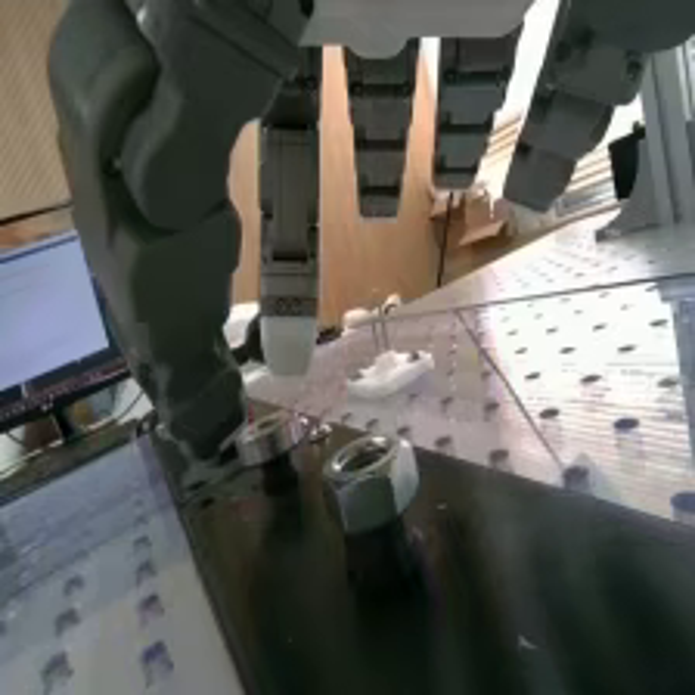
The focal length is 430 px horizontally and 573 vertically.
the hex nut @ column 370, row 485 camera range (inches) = 3
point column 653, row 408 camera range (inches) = 5
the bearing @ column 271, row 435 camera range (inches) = 6
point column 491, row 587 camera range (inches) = 3
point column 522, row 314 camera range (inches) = 10
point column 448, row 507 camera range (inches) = 4
